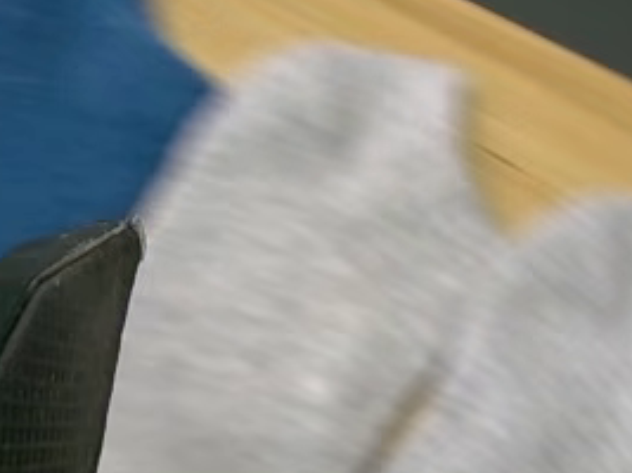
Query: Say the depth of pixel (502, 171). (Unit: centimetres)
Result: Roughly 25.6 centimetres
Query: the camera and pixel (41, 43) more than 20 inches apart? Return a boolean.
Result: False
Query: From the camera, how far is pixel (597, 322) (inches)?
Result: Roughly 9.2 inches
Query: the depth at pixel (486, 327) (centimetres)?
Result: Roughly 23.2 centimetres
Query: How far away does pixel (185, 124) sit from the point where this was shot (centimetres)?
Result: Roughly 25.4 centimetres
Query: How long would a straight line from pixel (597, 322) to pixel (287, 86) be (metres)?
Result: Roughly 0.105 metres
